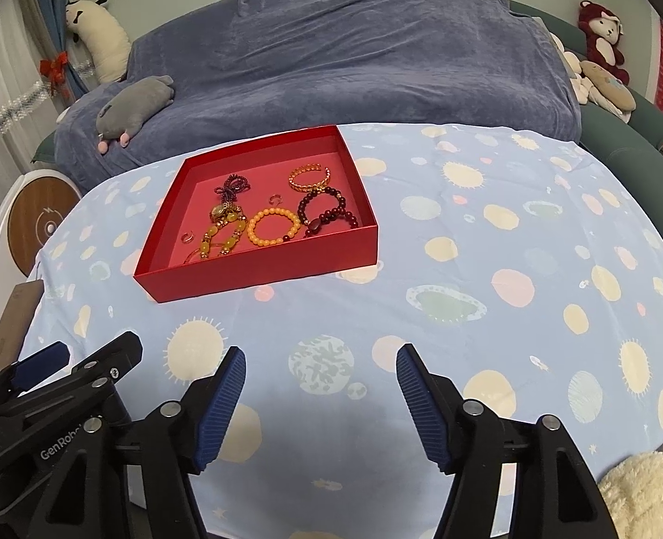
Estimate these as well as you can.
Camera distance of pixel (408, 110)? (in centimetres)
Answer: ~81.1cm.
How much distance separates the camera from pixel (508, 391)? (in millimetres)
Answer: ~181mm.
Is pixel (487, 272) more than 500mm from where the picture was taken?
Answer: No.
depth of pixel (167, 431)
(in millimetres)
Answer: ~59mm.
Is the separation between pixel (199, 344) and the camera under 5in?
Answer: No.
